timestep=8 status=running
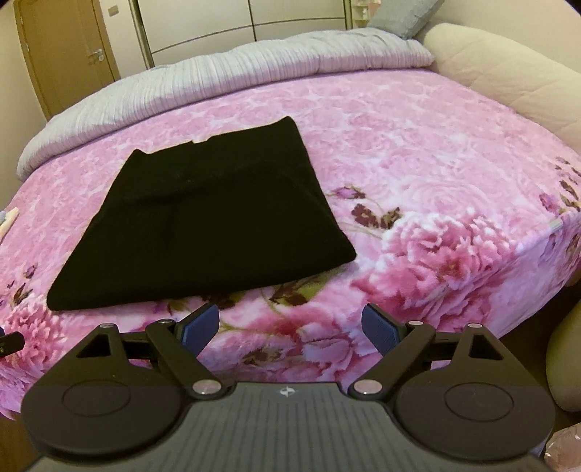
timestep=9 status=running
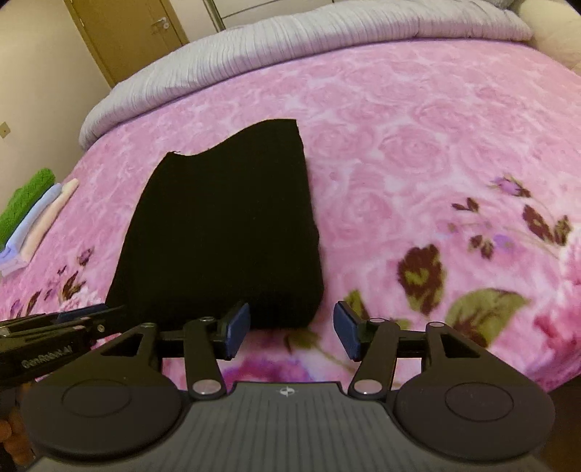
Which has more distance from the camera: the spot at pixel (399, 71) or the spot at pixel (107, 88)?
the spot at pixel (107, 88)
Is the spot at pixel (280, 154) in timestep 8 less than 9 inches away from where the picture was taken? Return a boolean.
false
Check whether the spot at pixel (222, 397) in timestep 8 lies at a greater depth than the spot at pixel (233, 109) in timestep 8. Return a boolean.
false
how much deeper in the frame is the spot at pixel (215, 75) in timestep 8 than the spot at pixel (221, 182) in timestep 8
17.0 inches
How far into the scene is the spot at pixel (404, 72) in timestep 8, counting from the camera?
35.5 inches
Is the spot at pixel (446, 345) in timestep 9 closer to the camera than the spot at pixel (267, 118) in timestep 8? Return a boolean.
true
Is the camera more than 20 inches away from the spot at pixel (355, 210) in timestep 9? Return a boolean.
false
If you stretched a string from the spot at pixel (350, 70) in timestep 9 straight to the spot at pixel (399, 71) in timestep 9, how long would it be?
4.8 inches
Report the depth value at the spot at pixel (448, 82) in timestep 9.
16.4 inches
